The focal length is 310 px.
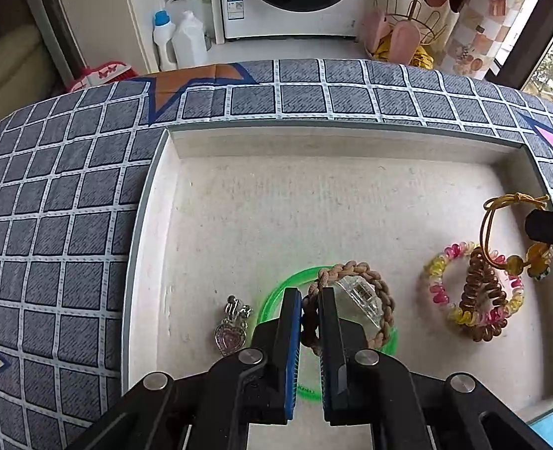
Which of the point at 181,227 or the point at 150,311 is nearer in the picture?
the point at 150,311

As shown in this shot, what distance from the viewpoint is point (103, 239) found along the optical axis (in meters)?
0.20

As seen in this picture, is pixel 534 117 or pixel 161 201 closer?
pixel 161 201

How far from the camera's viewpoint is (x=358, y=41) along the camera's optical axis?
3.866 ft

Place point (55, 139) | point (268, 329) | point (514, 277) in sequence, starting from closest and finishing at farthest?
point (268, 329) < point (514, 277) < point (55, 139)

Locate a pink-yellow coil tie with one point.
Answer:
[444,291]

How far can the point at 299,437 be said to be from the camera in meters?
0.14

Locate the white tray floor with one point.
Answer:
[307, 201]

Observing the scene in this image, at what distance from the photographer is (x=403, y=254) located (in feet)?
0.61

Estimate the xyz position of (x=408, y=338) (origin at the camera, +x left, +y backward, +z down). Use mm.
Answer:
(-77, -163, 69)

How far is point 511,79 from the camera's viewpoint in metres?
0.80

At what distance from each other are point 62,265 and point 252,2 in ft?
3.96

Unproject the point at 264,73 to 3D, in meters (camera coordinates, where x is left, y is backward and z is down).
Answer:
(0.014, -0.262, -0.140)

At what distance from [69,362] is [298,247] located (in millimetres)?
180

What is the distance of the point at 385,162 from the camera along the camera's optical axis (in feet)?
0.72

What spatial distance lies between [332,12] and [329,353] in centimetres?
134.6

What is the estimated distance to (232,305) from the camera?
0.17m

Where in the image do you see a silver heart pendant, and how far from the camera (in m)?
[230, 333], 0.165 m

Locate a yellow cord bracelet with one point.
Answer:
(506, 226)

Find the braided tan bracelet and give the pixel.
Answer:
[384, 291]

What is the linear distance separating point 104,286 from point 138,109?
16.3cm

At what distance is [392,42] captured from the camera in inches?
38.00

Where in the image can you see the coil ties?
(481, 301)
